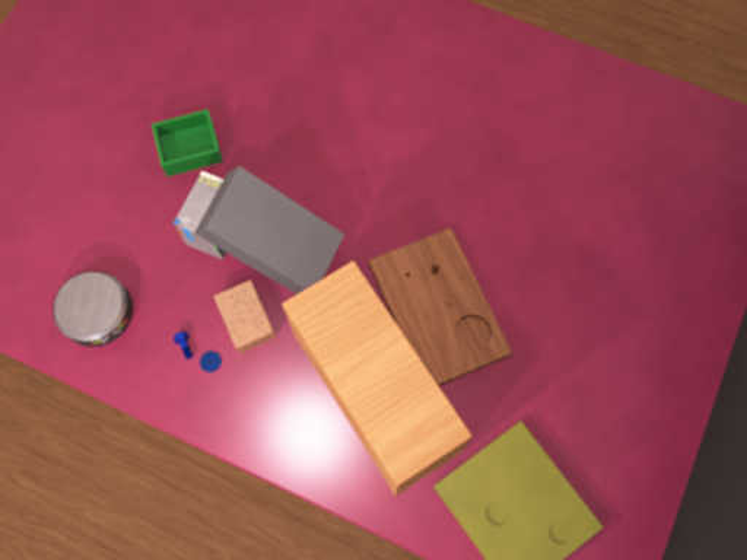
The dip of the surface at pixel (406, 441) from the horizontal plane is 0 degrees.
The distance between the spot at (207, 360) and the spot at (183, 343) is 3.5 cm.
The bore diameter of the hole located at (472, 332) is 4.3 cm.
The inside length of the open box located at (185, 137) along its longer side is 6.4 cm.
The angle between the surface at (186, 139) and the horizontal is 0 degrees.
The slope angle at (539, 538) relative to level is 0 degrees.
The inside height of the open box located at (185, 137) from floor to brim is 2.5 cm.
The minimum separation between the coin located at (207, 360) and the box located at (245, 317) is 2.1 cm.
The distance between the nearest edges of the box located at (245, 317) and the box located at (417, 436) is 2.2 cm.
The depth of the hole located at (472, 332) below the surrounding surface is 1.1 cm.
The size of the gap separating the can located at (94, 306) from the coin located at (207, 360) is 9.4 cm.
